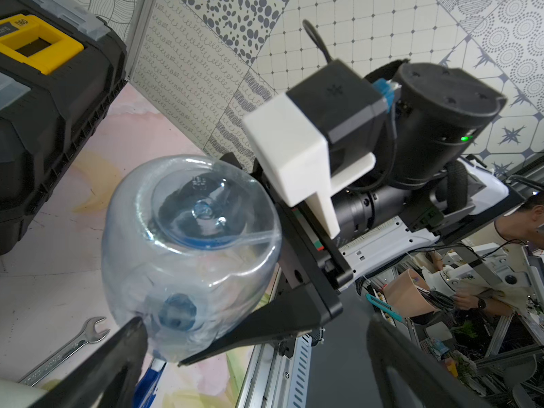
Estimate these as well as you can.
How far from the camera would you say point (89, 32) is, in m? 0.363 meters.
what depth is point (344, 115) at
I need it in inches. 3.1 inches.
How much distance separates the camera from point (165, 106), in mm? 751 millimeters.
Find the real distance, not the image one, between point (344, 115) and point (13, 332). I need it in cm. 40.0 centimeters.
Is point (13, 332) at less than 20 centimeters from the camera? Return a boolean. False
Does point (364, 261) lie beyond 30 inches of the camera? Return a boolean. False
